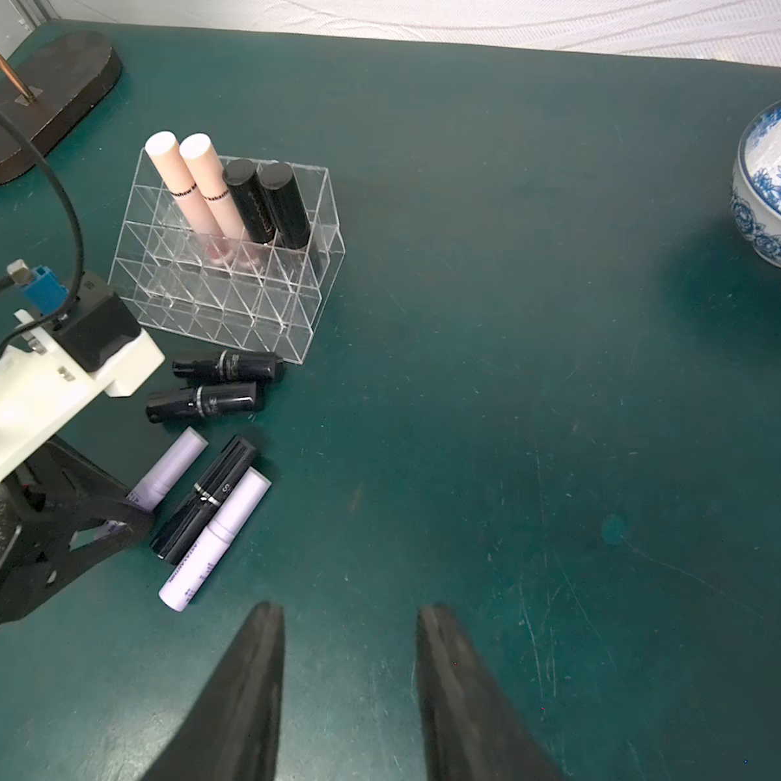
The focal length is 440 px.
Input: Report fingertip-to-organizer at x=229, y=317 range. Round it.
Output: 27 cm
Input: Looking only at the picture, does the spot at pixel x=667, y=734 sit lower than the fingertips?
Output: yes
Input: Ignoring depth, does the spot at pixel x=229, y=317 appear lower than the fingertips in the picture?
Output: no
